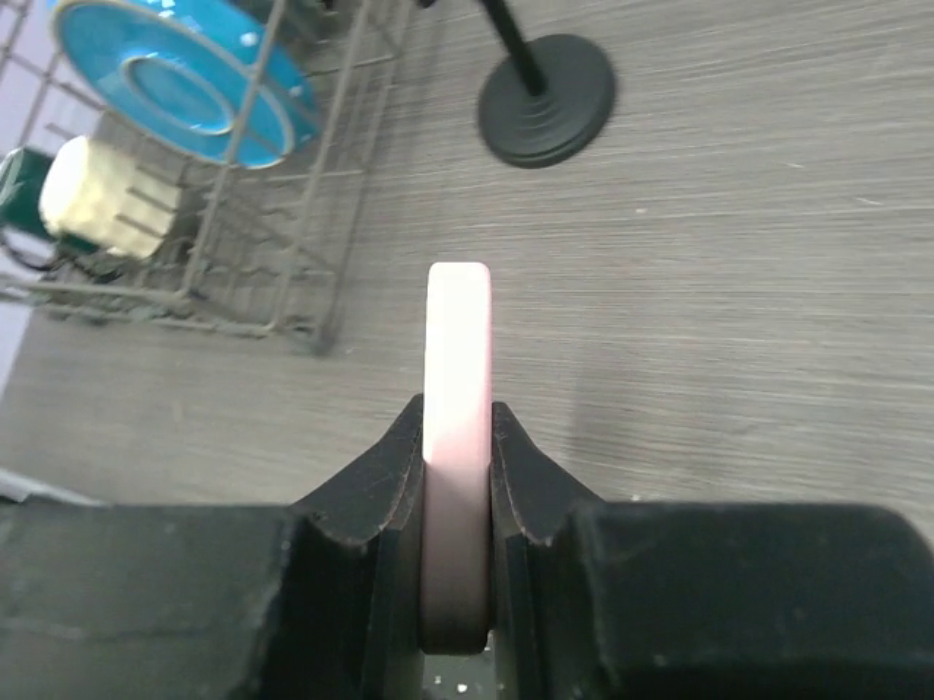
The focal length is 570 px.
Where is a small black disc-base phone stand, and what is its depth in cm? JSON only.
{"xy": [549, 95], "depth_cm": 42.7}
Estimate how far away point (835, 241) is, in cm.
33.5
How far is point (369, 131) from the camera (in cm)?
52.3
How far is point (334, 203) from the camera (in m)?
0.519
